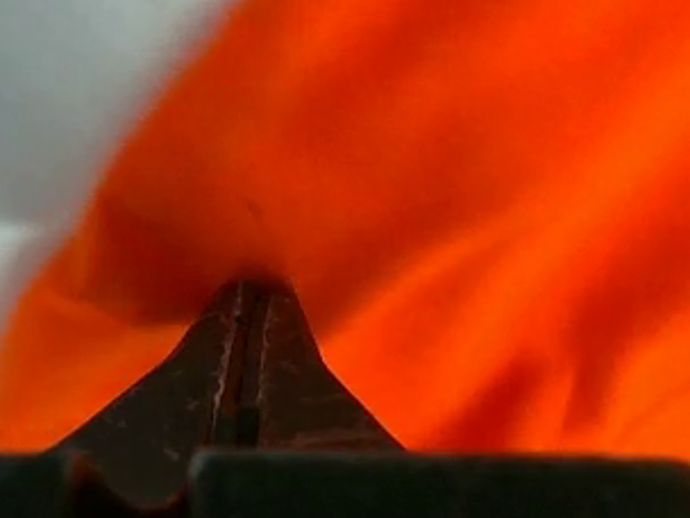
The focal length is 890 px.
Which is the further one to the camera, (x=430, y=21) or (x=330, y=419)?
(x=430, y=21)

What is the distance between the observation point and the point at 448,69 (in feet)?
0.393

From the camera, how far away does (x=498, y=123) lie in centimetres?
12.7

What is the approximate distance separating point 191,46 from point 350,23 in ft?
0.069

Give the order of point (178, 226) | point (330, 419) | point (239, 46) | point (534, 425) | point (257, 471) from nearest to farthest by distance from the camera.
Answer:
point (257, 471) → point (330, 419) → point (239, 46) → point (178, 226) → point (534, 425)

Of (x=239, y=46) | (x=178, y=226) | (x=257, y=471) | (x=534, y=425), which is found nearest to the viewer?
(x=257, y=471)

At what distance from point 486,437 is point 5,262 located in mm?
100

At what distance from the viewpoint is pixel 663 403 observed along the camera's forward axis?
0.617ft

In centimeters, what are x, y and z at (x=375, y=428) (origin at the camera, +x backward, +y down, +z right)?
(-9.0, 1.7, 0.3)

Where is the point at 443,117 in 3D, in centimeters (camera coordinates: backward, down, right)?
(-12.5, -2.0, 1.4)

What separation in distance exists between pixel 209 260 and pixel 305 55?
41 millimetres

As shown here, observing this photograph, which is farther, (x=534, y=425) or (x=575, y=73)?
(x=534, y=425)

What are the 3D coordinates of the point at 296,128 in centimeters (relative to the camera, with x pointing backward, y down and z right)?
(-12.4, -1.8, -0.7)

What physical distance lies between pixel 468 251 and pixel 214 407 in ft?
0.202

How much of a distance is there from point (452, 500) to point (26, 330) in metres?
0.136

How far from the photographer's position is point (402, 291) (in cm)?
14.7

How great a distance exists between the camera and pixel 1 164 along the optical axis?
0.128 m

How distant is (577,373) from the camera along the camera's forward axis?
0.174 m

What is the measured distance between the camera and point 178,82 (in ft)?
0.392

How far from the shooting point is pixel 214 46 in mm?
115

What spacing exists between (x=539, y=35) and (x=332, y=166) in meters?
0.034

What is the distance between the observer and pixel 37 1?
0.350 ft

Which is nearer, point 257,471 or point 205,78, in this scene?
point 257,471
